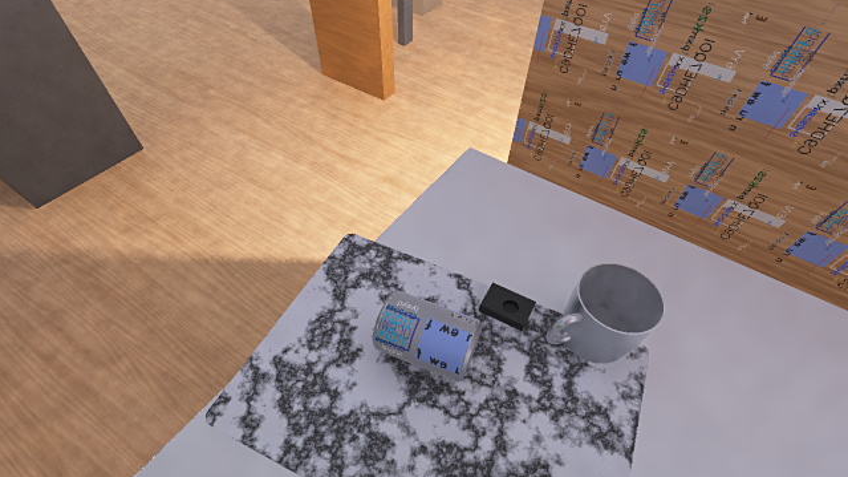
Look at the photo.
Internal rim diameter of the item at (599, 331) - 9.1 cm
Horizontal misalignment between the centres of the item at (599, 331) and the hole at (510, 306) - 11.0 cm
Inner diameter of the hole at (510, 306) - 2.1 cm
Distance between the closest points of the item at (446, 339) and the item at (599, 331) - 7.4 cm
